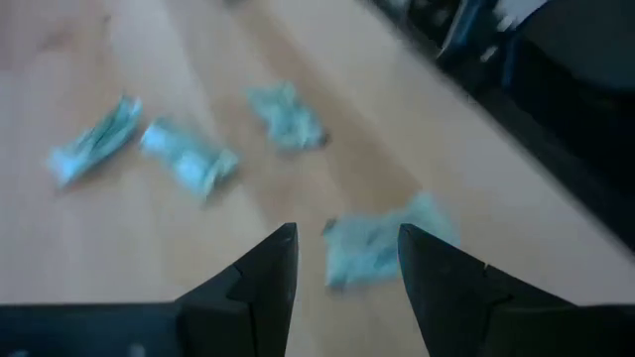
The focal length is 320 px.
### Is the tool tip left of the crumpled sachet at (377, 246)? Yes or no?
Yes.

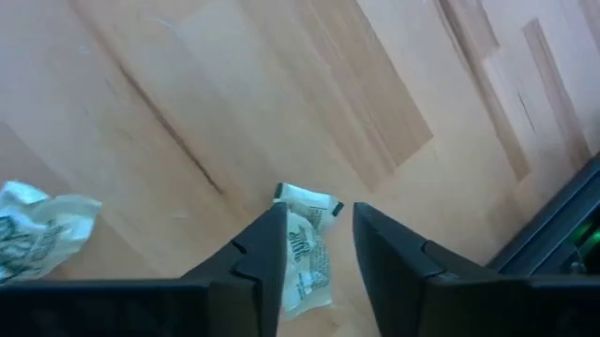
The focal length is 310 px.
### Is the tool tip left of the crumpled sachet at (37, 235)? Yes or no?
No.

